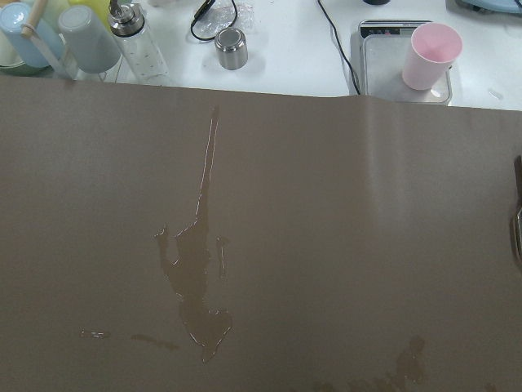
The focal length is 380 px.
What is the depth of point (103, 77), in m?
0.654
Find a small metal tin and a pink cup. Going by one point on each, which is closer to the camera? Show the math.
Small metal tin: at (231, 41), depth ≈ 67.2 cm
Pink cup: at (435, 46), depth ≈ 55.8 cm
Depths: 55.8 < 67.2
Answer: pink cup
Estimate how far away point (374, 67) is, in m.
0.650
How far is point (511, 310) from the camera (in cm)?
44.3
